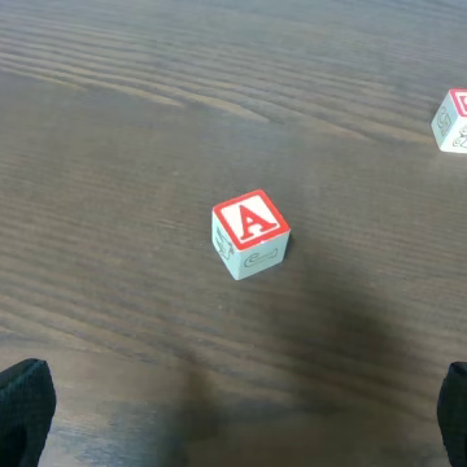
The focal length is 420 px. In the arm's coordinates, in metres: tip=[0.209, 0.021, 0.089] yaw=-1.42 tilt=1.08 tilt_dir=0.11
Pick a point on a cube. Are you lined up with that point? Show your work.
Cube: at (249, 227)
Where the gripper would land, going straight down: (223, 453)
Gap right in the picture: about 0.008 m
Gap up in the picture: about 0.095 m
Picture right, in the arm's axes = (cos(yaw), sin(yaw)) = (cos(-1.42), sin(-1.42)) = (0.150, -0.989)
Picture up, in the arm's axes = (-sin(yaw), cos(yaw)) = (0.989, 0.150)
Move = gap right * picture right + gap up * picture up = 0.008 * (0.150, -0.989) + 0.095 * (0.989, 0.150) = (0.095, 0.006) m
Goal = tip + move = (0.209, 0.021) + (0.095, 0.006) = (0.304, 0.027) m
Length of the move = sqrt(0.095^2 + 0.006^2) = 0.095 m
Lined up (within 0.02 m)? 0.095 >= 0.02, so no
